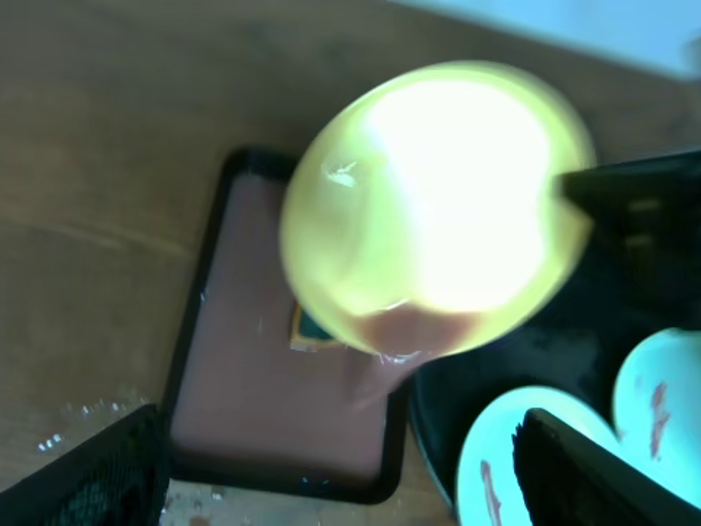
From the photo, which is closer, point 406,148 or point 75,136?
point 406,148

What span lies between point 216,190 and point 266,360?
16.0 centimetres

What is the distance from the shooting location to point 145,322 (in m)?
0.386

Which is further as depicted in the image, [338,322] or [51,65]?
[51,65]

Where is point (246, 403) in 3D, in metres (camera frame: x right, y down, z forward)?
(-0.085, 0.114, 0.383)

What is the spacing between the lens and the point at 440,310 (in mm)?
304

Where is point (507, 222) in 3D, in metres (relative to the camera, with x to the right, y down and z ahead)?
(0.102, -0.026, 0.311)

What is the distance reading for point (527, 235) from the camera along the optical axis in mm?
311

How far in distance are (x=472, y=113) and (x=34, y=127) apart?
37.2cm

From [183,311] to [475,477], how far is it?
281mm

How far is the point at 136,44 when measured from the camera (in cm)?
45.4

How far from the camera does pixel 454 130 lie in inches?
11.36

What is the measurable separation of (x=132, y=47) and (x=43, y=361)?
300 millimetres

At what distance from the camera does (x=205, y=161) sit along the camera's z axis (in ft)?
1.435

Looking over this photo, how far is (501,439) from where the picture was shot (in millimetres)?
419

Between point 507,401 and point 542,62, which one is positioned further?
point 542,62

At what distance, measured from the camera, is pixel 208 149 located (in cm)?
44.2
